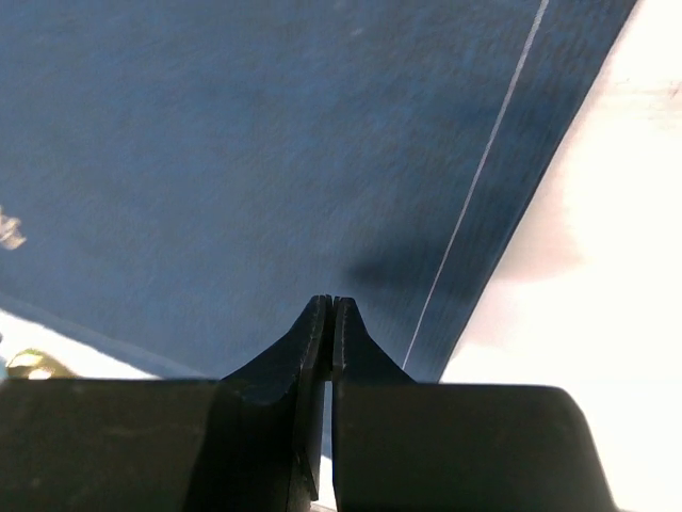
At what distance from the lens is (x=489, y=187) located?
4.67 inches

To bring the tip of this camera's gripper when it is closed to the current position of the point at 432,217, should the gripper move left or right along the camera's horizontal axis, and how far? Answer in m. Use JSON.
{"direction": "right", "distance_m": 0.031}

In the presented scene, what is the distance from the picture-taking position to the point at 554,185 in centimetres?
11.4

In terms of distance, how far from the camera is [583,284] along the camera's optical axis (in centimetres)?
12.8

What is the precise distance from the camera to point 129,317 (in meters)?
0.227

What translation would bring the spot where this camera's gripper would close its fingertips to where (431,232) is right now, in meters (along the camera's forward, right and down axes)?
(-0.017, 0.031, -0.026)

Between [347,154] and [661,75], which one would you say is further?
[347,154]

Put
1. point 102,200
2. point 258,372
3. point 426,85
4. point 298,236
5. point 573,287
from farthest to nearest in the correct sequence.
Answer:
point 102,200, point 298,236, point 573,287, point 426,85, point 258,372

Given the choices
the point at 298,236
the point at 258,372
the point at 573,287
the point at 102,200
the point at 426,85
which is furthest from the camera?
the point at 102,200

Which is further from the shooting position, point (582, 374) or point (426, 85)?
point (582, 374)

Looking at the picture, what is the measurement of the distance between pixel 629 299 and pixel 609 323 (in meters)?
0.011

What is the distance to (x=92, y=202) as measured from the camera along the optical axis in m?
0.175

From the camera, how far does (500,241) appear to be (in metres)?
0.127

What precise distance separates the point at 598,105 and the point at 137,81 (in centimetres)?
13.5

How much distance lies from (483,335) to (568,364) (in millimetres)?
31

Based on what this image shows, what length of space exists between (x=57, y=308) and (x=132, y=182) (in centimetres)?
13.2

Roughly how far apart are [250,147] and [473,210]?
0.239ft

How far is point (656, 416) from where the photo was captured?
0.488 feet

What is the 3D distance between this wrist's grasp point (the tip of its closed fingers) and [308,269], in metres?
0.018

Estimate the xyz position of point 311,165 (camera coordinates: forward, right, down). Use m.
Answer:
(0.133, -0.012, -0.028)

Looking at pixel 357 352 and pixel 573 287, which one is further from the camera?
pixel 573 287

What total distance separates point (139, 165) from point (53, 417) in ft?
0.466

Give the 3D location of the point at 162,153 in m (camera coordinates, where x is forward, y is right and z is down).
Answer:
(0.148, -0.067, -0.035)

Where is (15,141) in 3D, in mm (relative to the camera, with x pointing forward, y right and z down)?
(168, -136, -45)

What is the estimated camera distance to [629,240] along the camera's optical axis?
0.117 metres

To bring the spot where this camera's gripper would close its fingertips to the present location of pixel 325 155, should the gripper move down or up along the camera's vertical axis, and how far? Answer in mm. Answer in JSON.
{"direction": "up", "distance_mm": 49}

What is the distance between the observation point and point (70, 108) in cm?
14.9
